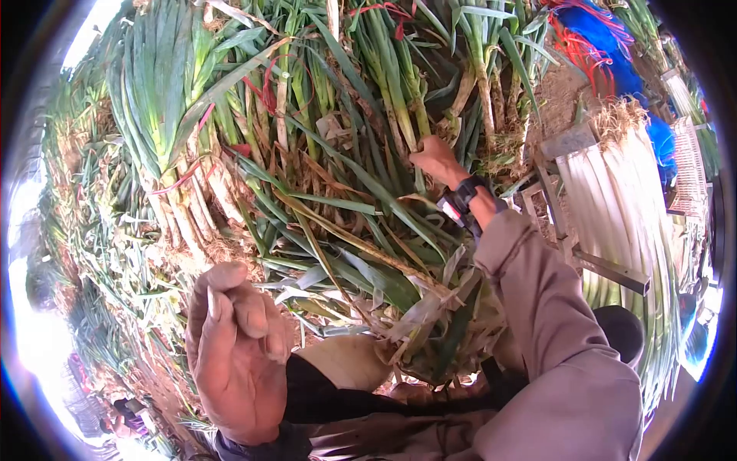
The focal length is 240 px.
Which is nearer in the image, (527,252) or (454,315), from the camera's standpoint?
(527,252)

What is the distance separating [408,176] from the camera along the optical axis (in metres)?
0.592

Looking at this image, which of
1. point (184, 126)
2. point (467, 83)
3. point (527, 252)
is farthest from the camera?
point (467, 83)

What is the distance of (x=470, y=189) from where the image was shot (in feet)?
1.206

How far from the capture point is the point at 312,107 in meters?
0.589

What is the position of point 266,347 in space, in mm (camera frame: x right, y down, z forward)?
(-59, 69, 117)

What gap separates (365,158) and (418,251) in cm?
27.5

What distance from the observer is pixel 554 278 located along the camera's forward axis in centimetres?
23.6

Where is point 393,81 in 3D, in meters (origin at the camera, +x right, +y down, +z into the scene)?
(0.066, -0.385, 0.528)

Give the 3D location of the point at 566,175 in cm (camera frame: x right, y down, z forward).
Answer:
(42.9, -11.7, 36.5)

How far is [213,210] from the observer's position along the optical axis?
55.7cm

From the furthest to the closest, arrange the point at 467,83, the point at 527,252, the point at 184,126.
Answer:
the point at 467,83 → the point at 184,126 → the point at 527,252

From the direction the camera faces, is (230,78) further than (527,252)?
Yes

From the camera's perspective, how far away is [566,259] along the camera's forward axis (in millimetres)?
397

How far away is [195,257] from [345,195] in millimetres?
431

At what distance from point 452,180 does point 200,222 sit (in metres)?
0.594

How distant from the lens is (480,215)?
0.357 meters

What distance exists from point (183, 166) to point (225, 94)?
239 millimetres

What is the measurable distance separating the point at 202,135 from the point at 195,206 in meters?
0.190

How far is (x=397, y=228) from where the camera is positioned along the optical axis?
1.786 ft

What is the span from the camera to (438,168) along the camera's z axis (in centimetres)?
41.7

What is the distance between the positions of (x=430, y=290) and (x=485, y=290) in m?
0.128
